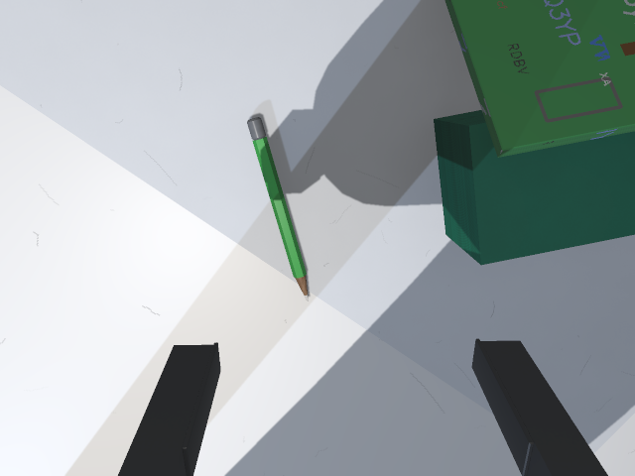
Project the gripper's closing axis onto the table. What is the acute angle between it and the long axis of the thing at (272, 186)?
About 76°.
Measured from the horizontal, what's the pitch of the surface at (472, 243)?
About 90°.
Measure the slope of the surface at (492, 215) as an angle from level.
About 0°.
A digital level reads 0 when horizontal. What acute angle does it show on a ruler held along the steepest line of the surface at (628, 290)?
About 0°.
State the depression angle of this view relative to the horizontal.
About 73°.
